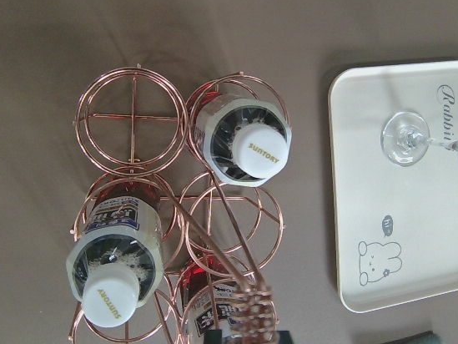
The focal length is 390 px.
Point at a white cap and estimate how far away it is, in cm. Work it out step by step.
Pixel: (112, 289)
Opposite edges: (110, 264), (110, 326)
Size in the image = 326 - 264 = 62 px
True size ~ 3.4 cm
Distance from the camera = focal length * true size / size in the image = 390 * 3.4 / 62 = 21.4 cm
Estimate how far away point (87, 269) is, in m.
0.245
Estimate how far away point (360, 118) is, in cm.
47.6
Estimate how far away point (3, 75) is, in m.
0.383
